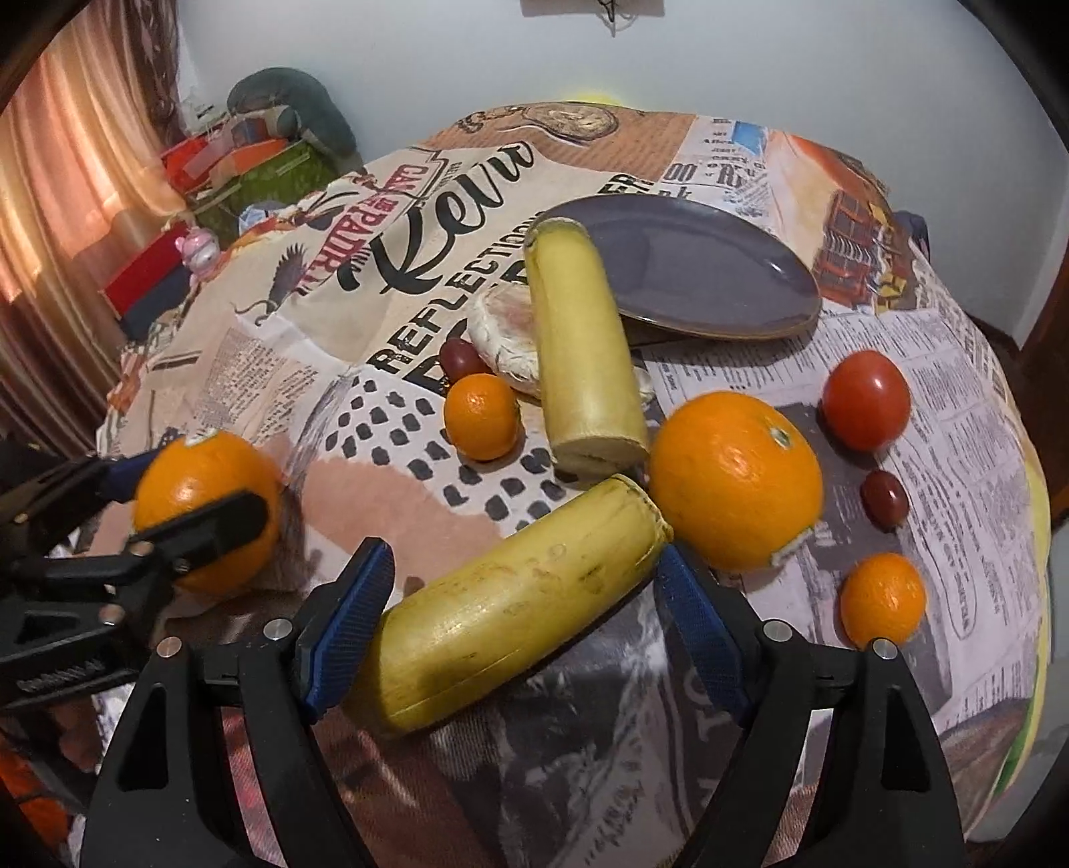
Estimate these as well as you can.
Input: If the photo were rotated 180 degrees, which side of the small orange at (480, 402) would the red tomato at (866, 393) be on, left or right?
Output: left
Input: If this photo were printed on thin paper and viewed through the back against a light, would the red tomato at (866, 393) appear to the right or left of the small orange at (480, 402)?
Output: left
